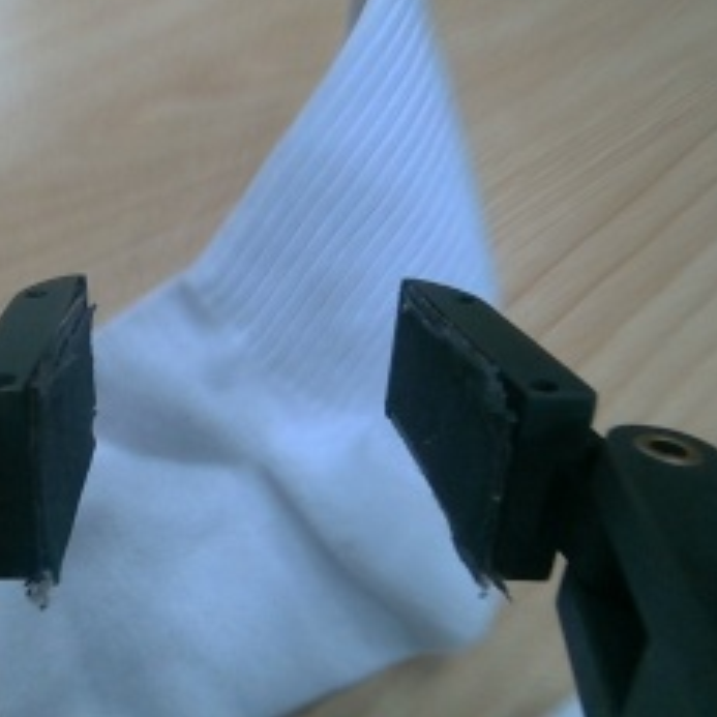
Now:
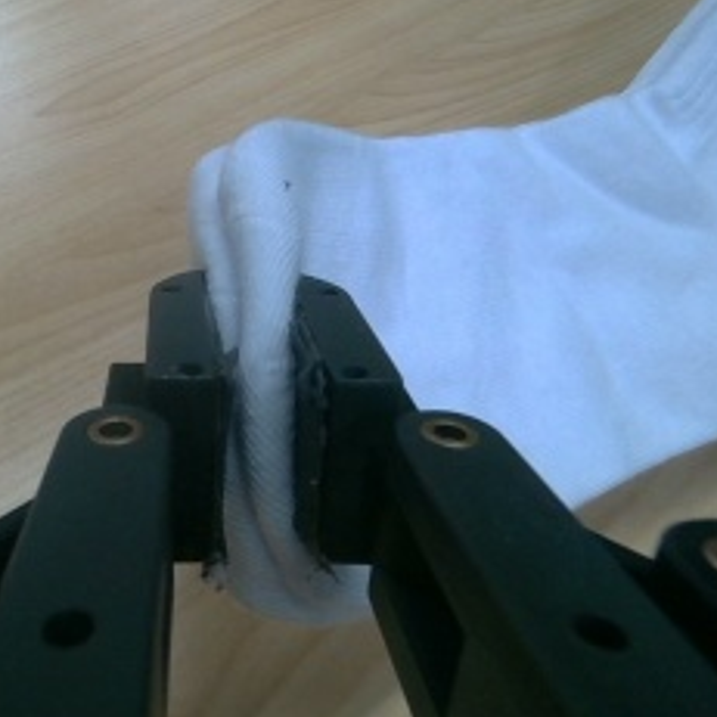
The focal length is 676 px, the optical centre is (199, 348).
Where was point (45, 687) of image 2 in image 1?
on the gripper
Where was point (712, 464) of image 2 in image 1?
hidden
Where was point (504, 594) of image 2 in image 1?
on the gripper
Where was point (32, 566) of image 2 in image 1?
on the gripper
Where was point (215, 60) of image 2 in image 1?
[71, 15]
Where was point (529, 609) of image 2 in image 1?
on the gripper
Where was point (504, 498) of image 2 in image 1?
on the gripper
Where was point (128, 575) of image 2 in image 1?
on the gripper
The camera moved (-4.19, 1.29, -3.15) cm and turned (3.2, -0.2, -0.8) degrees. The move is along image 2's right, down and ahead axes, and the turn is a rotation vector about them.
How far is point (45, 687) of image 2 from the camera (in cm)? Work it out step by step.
In image 1: it moves with the camera, so can't triangulate
Depth ≈ 4.8 cm
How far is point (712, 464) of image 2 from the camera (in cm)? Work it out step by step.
In image 1: hidden, so can't triangulate
Depth ≈ 17.2 cm
